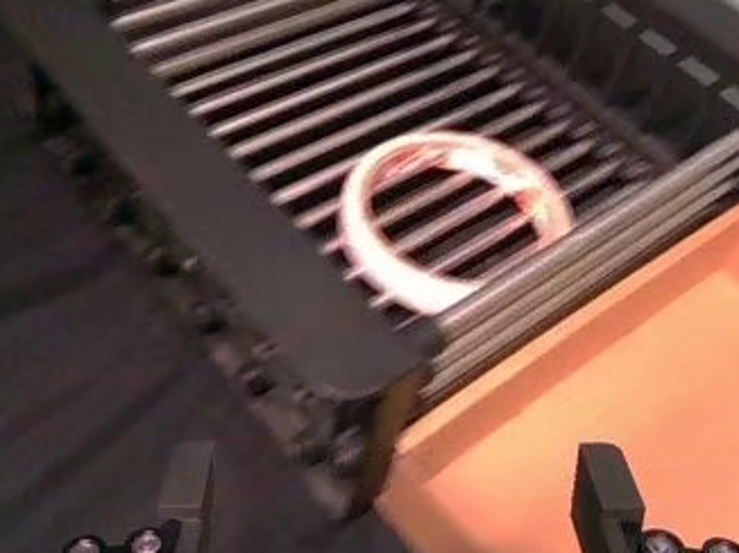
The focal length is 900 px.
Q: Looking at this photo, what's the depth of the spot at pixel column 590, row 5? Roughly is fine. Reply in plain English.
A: I'd estimate 16 inches.
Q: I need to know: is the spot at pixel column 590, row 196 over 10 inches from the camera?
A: yes
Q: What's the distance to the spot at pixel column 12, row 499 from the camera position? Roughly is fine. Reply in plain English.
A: I'd estimate 11 inches.
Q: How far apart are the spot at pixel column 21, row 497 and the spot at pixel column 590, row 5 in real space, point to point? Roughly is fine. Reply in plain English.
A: Approximately 13 inches.
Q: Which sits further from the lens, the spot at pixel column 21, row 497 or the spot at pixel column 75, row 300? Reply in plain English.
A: Looks like the spot at pixel column 75, row 300.
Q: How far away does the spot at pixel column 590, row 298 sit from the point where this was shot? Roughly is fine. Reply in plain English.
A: Close to 13 inches.
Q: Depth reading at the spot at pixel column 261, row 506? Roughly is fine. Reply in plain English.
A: Close to 12 inches.
